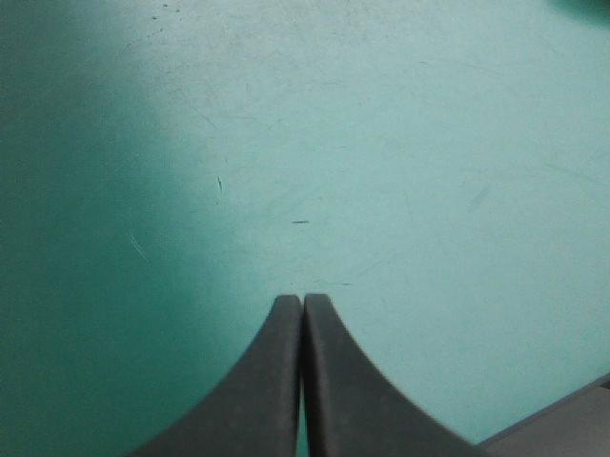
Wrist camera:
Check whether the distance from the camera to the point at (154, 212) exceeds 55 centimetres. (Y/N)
N.
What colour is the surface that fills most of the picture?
The surface is teal-green.
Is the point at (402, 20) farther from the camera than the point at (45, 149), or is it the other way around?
It's the point at (402, 20).
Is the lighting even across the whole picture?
No, the left side is darker
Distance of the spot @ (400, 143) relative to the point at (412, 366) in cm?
Around 12.3 centimetres, point to point.
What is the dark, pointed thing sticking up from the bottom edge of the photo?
The gripper's fingers
